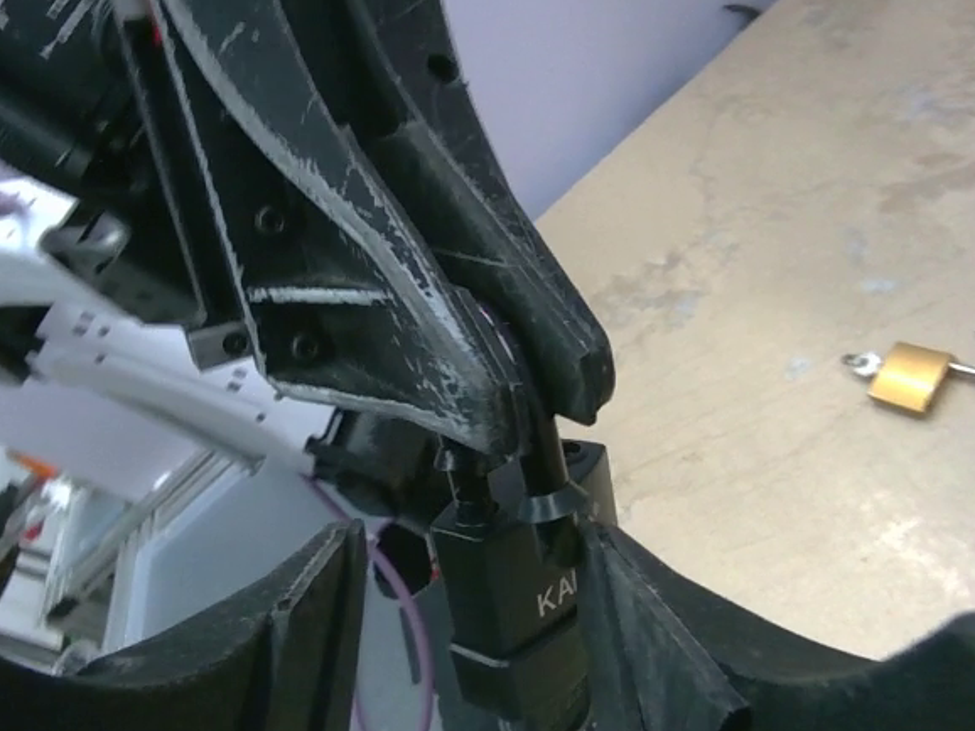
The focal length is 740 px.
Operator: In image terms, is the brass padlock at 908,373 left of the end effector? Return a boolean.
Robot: false
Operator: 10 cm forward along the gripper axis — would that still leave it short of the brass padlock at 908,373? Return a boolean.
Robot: true
